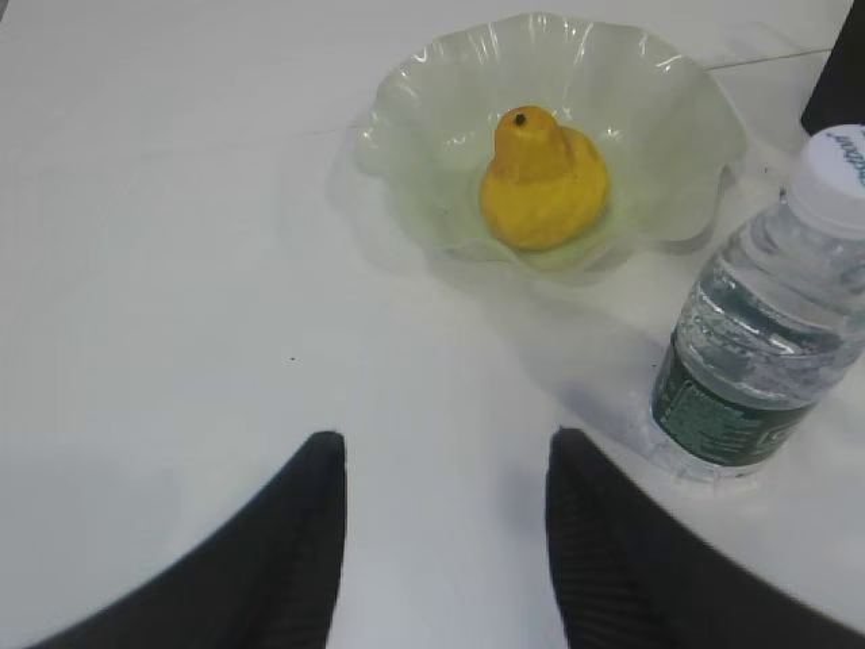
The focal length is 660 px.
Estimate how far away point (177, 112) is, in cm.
50.7
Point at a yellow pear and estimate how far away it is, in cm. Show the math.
Position in the image: (544, 183)
Endpoints: (528, 251), (562, 127)
Size in pixels = √((562 − 528)² + (251 − 127)²) = 129 px
Real size ≈ 7.0 cm
Distance from the camera = focal length × real size ÷ size in pixels = 660 × 7.0 ÷ 129 = 35.8 cm
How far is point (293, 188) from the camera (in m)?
0.450
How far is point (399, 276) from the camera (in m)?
0.400
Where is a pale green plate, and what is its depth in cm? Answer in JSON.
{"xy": [421, 95], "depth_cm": 43.6}
